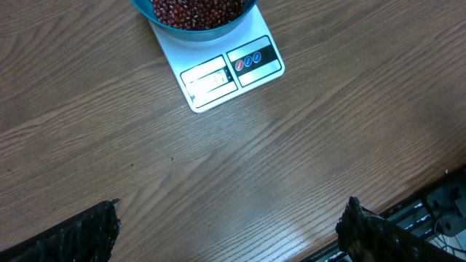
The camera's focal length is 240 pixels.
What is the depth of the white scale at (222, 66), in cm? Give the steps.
Real size ≈ 15.2 cm
Opposite edges: (172, 69), (267, 26)
Size in pixels = √((267 - 172)² + (69 - 26)²) = 104 px
Depth = focal length · real size / size in pixels = 240 · 15.2 / 104 = 35.1 cm
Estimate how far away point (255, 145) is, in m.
0.355
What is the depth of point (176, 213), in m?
0.340
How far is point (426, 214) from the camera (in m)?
0.347
